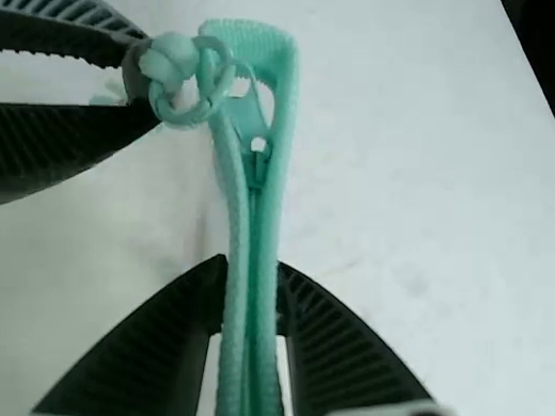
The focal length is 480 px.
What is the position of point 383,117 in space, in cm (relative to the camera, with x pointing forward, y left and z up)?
(35.3, -7.7, 6.6)

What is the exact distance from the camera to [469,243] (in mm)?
358

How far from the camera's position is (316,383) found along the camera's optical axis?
0.093 metres

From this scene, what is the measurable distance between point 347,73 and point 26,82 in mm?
208

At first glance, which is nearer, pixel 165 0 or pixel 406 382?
pixel 406 382

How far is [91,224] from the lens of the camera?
0.272 m

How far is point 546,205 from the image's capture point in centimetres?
38.5

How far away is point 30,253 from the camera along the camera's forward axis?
0.848 ft

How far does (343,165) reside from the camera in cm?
33.7

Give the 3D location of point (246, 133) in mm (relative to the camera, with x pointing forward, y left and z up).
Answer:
(141, 9, 22)

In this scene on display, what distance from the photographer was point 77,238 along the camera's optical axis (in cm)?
26.8

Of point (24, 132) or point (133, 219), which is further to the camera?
point (133, 219)

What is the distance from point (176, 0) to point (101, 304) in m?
0.199

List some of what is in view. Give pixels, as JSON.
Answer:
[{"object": "mint fabric pouch", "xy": [272, 91]}, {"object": "slider", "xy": [258, 156]}]

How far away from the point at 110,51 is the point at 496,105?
1.100 feet

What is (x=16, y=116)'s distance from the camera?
115mm

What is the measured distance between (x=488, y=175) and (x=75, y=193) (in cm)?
29.5
